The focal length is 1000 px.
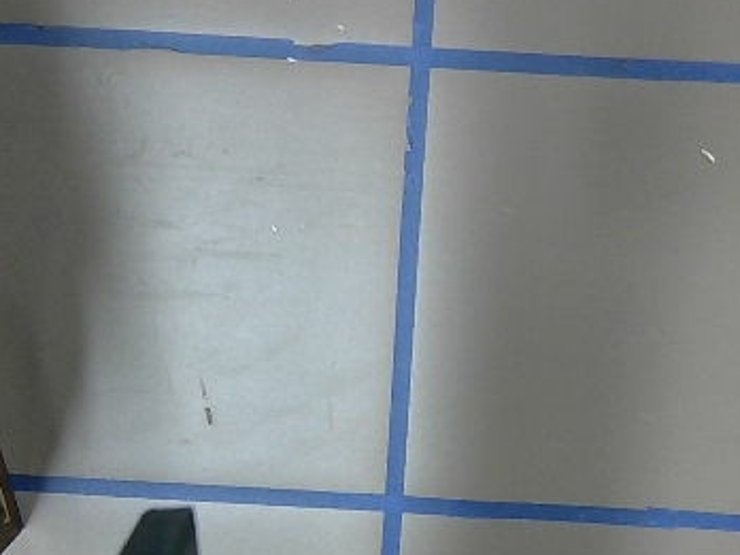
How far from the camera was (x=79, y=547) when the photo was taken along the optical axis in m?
0.547

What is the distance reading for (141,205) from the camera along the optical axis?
0.510 m

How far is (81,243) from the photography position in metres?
0.516

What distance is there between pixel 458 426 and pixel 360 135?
0.160 m

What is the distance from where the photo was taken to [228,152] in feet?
1.647

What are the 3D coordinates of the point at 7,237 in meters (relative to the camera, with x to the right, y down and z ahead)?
(-0.184, -0.020, 0.517)

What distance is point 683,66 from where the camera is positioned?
0.480 meters

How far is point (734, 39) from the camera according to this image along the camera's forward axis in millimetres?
476

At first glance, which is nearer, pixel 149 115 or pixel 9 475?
pixel 149 115

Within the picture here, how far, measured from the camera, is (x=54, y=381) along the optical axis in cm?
53.0

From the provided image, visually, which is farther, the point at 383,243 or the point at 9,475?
the point at 9,475

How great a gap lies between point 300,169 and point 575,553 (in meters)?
0.252

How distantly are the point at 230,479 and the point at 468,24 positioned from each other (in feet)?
0.874

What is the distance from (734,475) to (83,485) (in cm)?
34.7

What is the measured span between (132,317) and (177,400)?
0.162 ft

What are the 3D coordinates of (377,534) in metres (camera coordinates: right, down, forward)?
(0.004, 0.139, 0.536)

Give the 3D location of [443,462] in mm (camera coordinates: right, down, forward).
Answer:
(39, 98, 527)

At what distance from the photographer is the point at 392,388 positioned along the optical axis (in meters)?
0.520

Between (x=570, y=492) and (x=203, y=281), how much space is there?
223 mm

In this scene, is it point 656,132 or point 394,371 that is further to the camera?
point 394,371

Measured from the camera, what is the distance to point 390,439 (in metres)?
0.526
